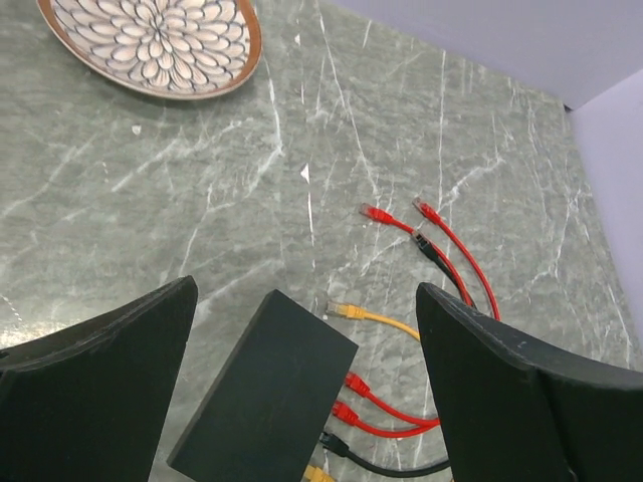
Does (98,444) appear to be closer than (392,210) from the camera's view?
Yes

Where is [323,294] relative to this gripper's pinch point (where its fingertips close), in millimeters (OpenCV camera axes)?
(9, 35, 257)

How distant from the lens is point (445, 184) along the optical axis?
0.548 m

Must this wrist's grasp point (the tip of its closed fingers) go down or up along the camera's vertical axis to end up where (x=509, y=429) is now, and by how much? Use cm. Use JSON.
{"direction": "down", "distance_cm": 1.9}

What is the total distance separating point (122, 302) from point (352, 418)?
0.226 meters

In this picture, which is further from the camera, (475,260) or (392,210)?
(475,260)

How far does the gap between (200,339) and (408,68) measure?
494mm

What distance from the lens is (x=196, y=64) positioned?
41.4 cm

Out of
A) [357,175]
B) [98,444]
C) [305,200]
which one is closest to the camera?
[98,444]

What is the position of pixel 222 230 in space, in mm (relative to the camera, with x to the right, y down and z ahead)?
(-94, -13, 379)

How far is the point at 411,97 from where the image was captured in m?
0.575

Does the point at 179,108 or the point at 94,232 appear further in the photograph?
the point at 179,108

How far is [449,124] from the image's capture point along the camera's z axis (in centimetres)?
59.8

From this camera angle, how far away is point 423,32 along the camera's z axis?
0.628 m

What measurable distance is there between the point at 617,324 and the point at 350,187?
0.519m

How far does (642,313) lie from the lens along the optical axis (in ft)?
2.179

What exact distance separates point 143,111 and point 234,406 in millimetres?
286

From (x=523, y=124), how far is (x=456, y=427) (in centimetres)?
72.9

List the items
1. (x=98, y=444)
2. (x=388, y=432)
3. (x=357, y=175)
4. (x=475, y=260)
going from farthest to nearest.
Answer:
(x=475, y=260), (x=357, y=175), (x=388, y=432), (x=98, y=444)

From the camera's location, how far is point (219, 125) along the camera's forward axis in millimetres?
414

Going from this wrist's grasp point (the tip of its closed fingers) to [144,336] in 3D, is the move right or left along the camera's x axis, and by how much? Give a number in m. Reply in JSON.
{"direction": "left", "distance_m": 0.042}

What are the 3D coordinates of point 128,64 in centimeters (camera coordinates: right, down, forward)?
(-18.6, -17.3, 37.7)

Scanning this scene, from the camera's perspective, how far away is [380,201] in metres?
0.483

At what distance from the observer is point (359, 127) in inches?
19.98

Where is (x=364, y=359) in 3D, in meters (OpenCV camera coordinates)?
(0.045, 0.119, 0.403)

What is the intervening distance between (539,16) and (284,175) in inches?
19.78

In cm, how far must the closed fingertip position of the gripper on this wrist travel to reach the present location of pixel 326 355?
22.6
